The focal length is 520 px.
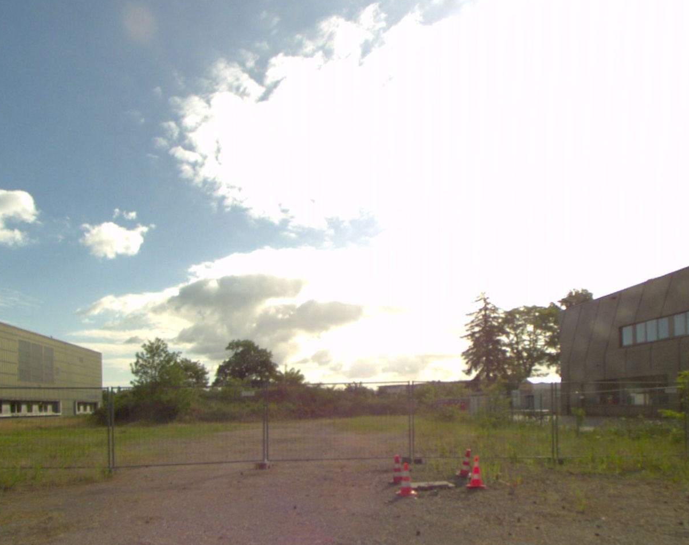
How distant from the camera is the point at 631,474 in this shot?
33.0 ft

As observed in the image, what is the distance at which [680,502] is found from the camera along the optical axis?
25.5ft

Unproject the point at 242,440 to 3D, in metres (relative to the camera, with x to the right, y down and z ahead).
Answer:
(-4.54, 7.42, 22.07)

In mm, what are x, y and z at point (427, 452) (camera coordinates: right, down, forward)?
(2634, 5681, 15790)

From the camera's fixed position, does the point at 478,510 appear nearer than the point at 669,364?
Yes

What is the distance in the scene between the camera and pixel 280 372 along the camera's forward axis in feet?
253

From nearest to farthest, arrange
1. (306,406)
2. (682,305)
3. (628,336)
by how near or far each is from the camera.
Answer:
(682,305), (628,336), (306,406)

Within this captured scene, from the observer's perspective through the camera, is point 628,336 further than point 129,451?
Yes

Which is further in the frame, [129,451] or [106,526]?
[129,451]

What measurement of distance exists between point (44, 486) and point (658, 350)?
1536 inches

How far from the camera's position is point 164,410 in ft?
152

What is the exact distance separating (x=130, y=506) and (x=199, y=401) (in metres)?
46.2

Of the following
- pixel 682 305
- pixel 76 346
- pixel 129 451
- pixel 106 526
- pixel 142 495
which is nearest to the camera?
pixel 106 526

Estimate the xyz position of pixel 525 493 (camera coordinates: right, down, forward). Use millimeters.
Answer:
(3179, 3808, 8468)

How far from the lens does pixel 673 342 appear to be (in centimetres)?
3547

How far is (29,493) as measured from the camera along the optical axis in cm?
941

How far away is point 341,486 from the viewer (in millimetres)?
9379

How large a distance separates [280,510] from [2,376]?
176 feet

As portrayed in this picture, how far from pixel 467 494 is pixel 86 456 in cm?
1207

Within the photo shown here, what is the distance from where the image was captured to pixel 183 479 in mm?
10726

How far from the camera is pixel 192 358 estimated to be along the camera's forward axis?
75.9m

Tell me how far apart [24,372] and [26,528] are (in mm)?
56702

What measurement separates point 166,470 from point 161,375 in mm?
37922
